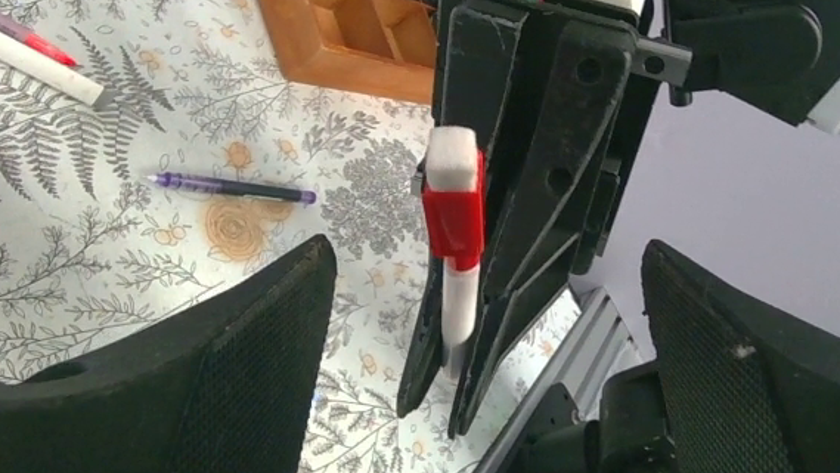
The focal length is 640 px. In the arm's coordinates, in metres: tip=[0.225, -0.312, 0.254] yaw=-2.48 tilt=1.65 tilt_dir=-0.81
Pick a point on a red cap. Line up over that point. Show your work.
Red cap: at (452, 207)
Where the gripper would land: (467, 263)
Error right in the picture ≈ -0.021 m
Error up in the picture ≈ -0.005 m, after correcting for the viewing angle (in raw pixels, the point is above the landing spot)
Picture right, in the arm's axes = (cos(yaw), sin(yaw)) = (cos(-2.48), sin(-2.48)) = (-0.789, -0.614)
Picture up, in the arm's axes = (-sin(yaw), cos(yaw)) = (0.614, -0.789)
Move = error right × picture right + error up × picture up = -0.021 × (-0.789, -0.614) + (-0.005) × (0.614, -0.789) = (0.013, 0.017) m
Goal = tip + move = (0.225, -0.312) + (0.013, 0.017) = (0.238, -0.295) m
Distance to move = √(0.013² + 0.017²) = 0.021 m
Lined up to begin with (within 0.02 m)? 0.021 ≥ 0.02, so no
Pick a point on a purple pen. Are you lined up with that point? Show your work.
Purple pen: at (208, 185)
Where the gripper would land: (467, 263)
Error right in the picture ≈ 0.010 m, after correcting for the viewing angle (in raw pixels, the point is left of the landing spot)
Error up in the picture ≈ 0.184 m
Picture right, in the arm's axes = (cos(yaw), sin(yaw)) = (cos(-2.48), sin(-2.48)) = (-0.789, -0.614)
Picture up, in the arm's axes = (-sin(yaw), cos(yaw)) = (0.614, -0.789)
Move = error right × picture right + error up × picture up = 0.010 × (-0.789, -0.614) + 0.184 × (0.614, -0.789) = (0.105, -0.151) m
Goal = tip + move = (0.225, -0.312) + (0.105, -0.151) = (0.330, -0.463) m
Distance to move = √(0.105² + (-0.151)²) = 0.184 m
Lined up (within 0.02 m)? 0.184 ≥ 0.02, so no
